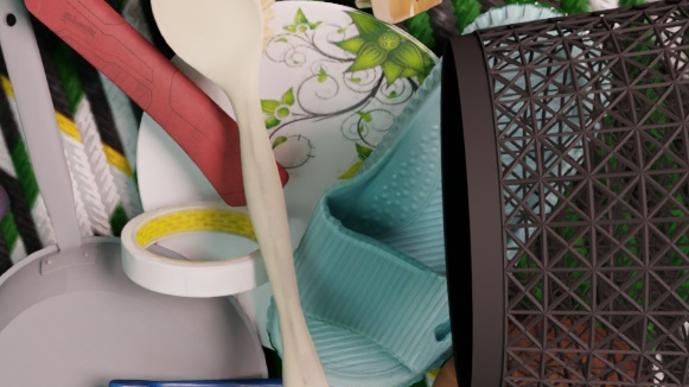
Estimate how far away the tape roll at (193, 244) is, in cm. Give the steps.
Edges: (121, 251), (259, 251)
Actual span ≈ 8.0 cm
Span in the image = 259 − 121 = 138 px
Focal length ≈ 1090 px
Depth = focal length × actual span / span in the image = 1090 × 8.0 / 138 = 63.2 cm
